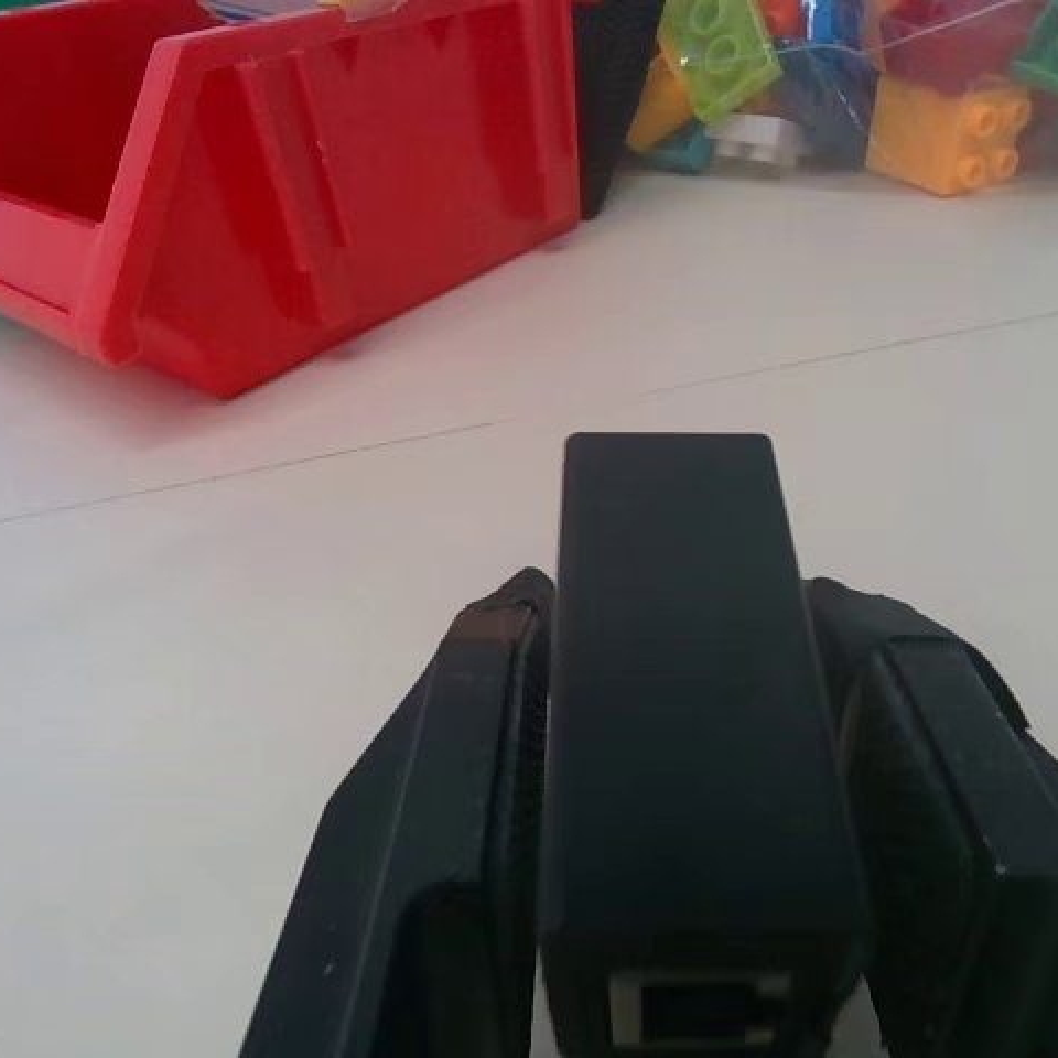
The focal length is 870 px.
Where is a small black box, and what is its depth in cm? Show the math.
Pixel: (684, 730)
Edges: (547, 745), (834, 745)
Size in pixels = 834 - 547 = 287 px
Physical size ~ 2.1 cm
Depth = focal length * physical size / size in pixels = 870 * 2.1 / 287 = 6.4 cm
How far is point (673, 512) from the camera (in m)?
0.08
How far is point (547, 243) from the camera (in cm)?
29.1
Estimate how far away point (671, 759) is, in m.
0.06
